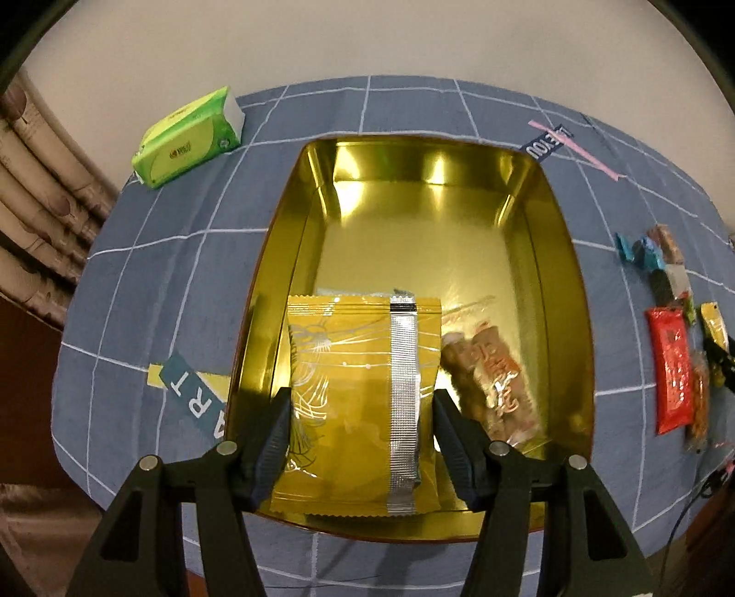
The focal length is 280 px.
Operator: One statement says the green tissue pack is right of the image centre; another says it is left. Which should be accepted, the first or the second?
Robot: The second.
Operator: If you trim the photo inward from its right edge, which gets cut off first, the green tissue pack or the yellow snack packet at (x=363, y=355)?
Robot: The yellow snack packet.
